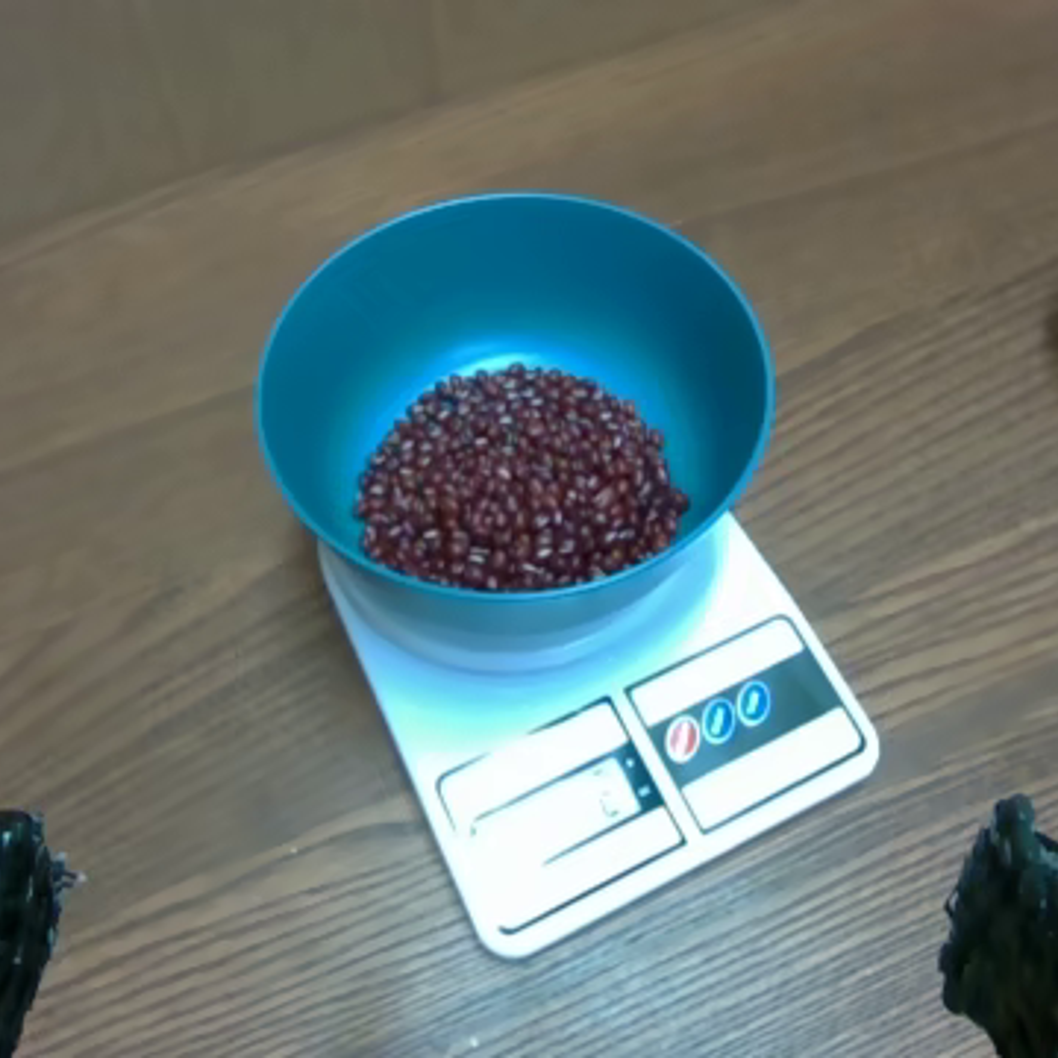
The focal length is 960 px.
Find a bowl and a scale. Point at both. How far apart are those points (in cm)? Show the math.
Bowl: pixel (539, 280), depth ≈ 37.2 cm
Scale: pixel (618, 745), depth ≈ 32.8 cm
Difference in the image plane ≈ 17.3 cm
Depth difference = 37.2 - 32.8 = 4.4 cm
Straight-line distance = sqrt(difference in the image plane^2 + depth difference^2) = sqrt(17.3^2 + 4.4^2) = 17.9 cm
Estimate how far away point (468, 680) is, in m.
0.339
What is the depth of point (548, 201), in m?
0.349
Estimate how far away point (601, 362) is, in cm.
38.2
